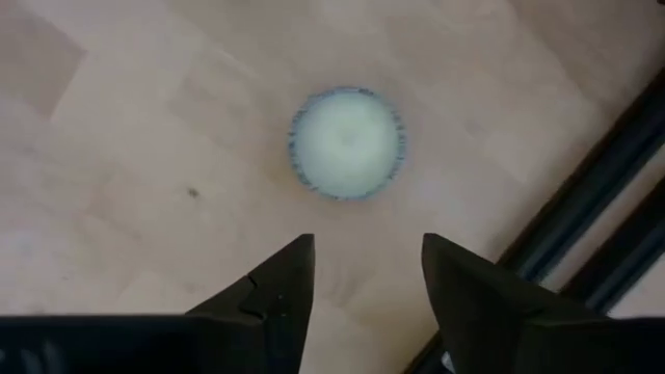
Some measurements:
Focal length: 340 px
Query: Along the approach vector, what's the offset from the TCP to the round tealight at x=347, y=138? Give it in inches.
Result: 2.9 in.
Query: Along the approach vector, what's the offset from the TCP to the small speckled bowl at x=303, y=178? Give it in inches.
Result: 2.8 in.
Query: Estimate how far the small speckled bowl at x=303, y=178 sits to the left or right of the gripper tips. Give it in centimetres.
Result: 2.6 cm left.
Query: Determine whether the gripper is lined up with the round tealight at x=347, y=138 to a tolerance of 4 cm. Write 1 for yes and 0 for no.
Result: 1
